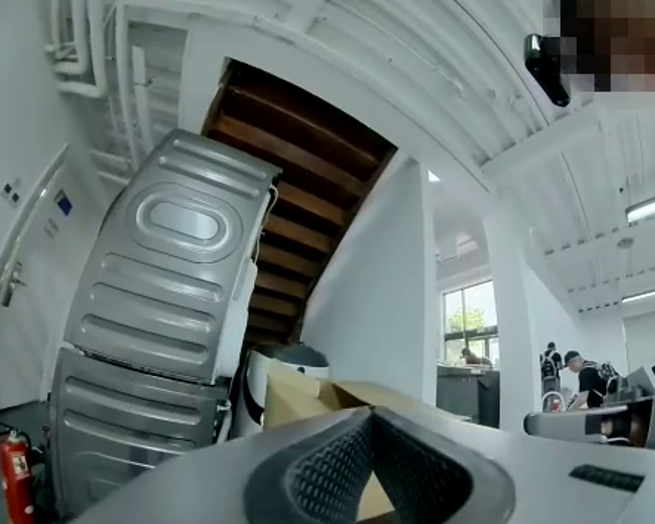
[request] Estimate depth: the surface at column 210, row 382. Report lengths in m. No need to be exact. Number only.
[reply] 0.57
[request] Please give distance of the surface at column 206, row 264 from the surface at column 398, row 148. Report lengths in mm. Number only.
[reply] 1486
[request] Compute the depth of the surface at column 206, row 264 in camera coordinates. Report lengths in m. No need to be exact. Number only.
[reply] 0.68
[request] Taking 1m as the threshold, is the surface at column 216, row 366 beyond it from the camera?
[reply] No.
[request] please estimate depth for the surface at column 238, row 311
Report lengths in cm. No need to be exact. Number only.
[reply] 74
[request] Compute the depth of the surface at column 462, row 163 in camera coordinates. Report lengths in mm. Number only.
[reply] 1397
